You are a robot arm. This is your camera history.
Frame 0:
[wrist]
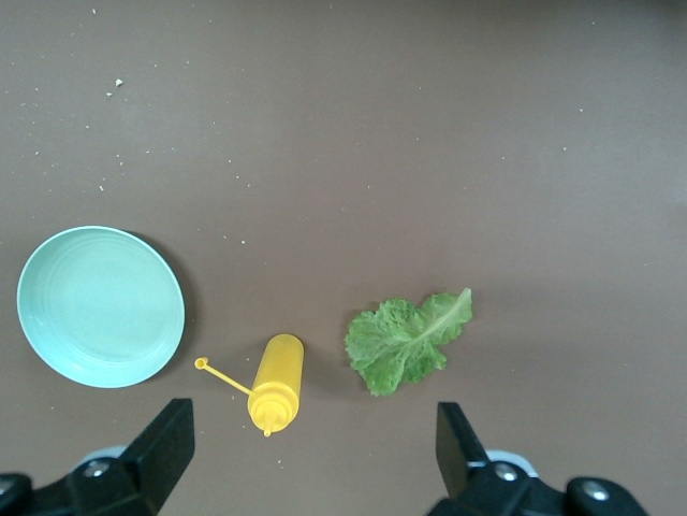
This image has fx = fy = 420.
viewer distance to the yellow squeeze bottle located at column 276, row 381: 0.390 meters.
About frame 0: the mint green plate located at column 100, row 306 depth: 0.511 meters.
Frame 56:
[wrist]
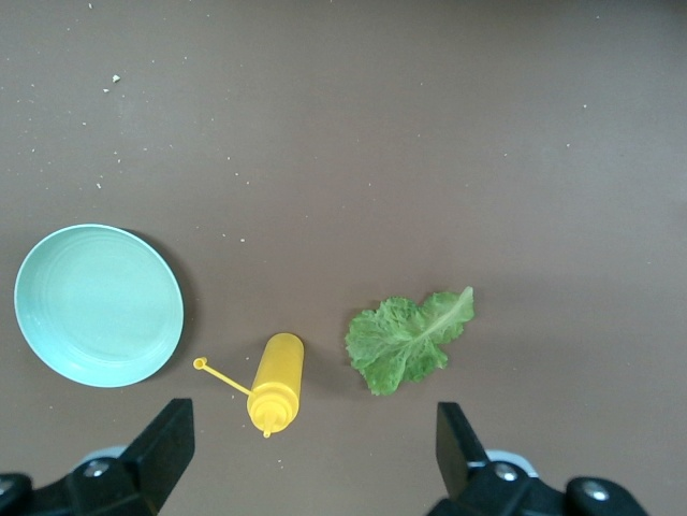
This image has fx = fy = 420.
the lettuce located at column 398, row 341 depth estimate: 0.498 meters.
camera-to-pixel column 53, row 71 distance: 0.464 meters.
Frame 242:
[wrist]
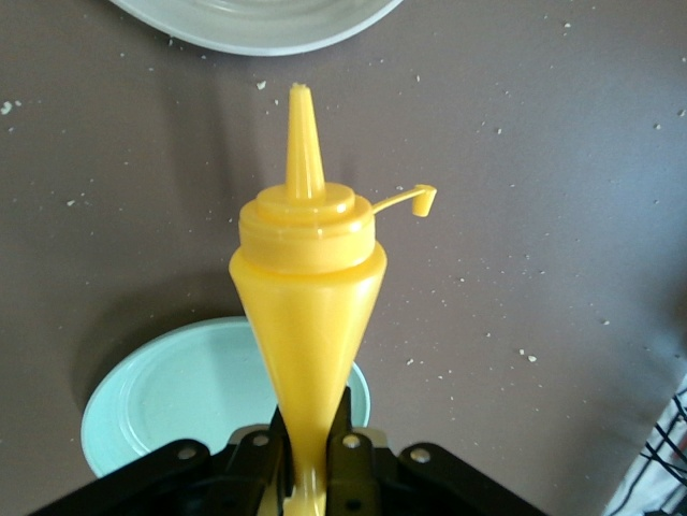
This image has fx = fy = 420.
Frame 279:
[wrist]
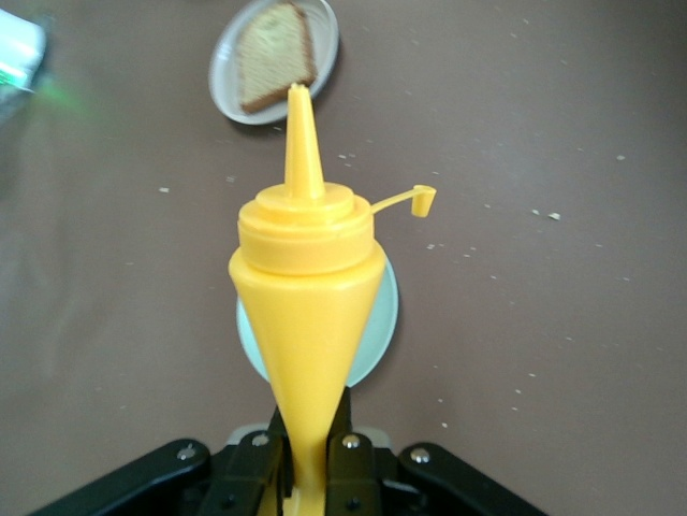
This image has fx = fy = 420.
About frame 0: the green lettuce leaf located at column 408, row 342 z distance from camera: 0.503 meters.
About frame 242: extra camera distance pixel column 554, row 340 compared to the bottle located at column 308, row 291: 0.269 meters.
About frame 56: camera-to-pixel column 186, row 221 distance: 0.492 meters.
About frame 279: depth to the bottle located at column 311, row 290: 0.107 meters.
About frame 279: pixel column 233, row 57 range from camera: 0.601 meters.
